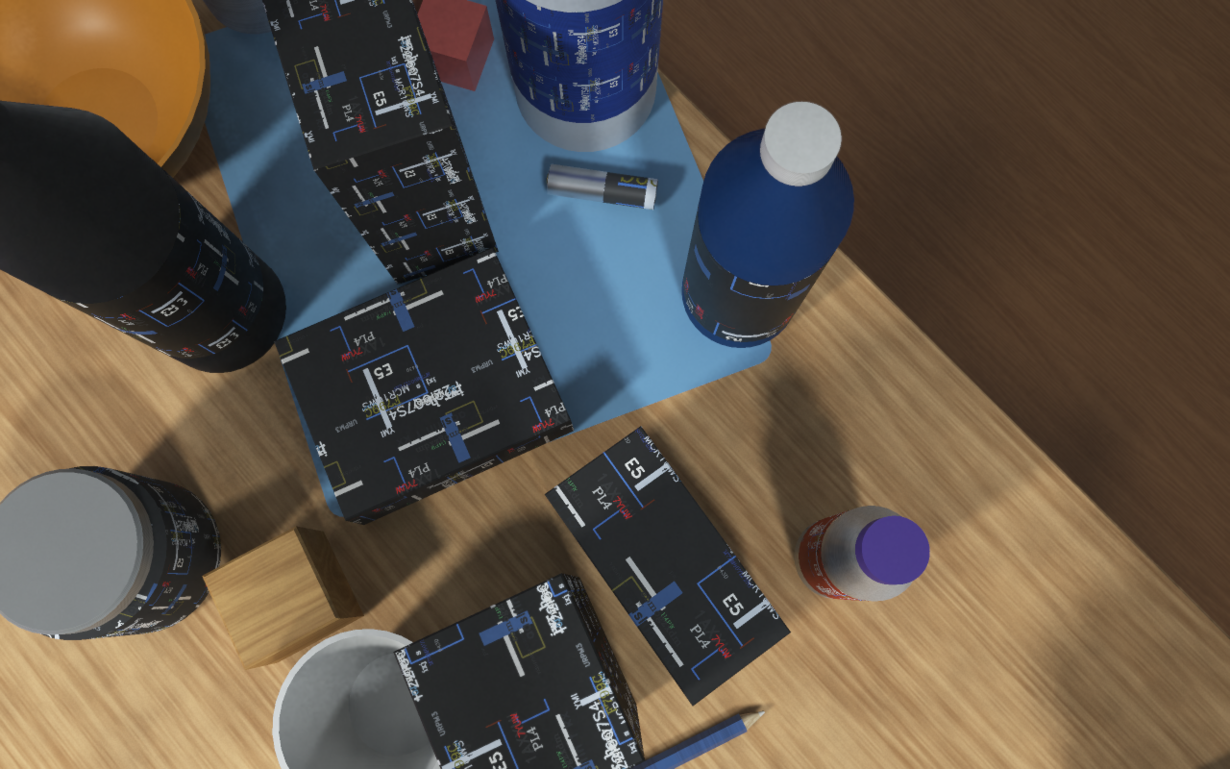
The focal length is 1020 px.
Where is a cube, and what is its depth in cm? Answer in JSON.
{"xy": [282, 597], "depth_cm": 52.2}
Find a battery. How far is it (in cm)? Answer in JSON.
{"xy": [602, 186], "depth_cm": 60.2}
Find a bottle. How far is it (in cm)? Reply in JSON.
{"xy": [766, 226], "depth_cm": 43.6}
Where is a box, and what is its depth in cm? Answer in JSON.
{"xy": [525, 686], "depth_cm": 38.3}
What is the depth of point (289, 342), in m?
0.558
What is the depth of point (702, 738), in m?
0.549
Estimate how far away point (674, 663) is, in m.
0.492
